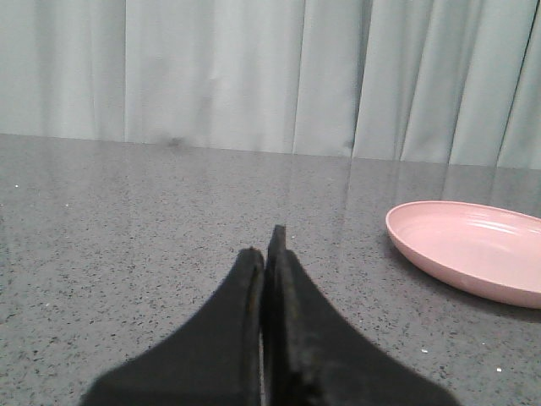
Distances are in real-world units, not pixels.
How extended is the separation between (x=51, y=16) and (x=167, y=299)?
634 mm

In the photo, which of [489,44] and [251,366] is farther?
[489,44]

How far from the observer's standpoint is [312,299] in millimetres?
89

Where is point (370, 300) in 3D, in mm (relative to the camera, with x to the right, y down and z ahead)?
(77, 90, 322)

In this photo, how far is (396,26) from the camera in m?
0.737

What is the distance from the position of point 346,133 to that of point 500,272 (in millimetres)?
462

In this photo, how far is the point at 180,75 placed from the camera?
0.760 m

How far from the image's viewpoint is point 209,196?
535mm

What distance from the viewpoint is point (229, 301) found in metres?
0.088

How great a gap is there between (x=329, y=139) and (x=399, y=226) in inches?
14.96

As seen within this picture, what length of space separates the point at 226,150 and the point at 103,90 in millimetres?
248

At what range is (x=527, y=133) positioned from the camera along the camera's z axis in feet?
2.645

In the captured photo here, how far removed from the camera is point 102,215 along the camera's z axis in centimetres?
45.0

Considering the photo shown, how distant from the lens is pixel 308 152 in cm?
80.9

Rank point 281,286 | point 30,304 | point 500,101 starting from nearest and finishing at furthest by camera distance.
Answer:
point 281,286 < point 30,304 < point 500,101

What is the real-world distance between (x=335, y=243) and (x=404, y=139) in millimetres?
460

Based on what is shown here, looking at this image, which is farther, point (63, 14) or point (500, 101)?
point (500, 101)

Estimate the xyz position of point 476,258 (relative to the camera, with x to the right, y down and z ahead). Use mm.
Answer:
(198, 72, 404)

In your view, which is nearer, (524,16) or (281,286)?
(281,286)

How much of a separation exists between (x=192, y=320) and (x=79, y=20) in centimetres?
78.1

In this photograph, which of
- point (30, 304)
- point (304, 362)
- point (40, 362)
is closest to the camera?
point (304, 362)

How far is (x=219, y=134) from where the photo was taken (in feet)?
2.618

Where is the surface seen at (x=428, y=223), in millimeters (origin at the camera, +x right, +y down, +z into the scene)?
(176, 44, 467)
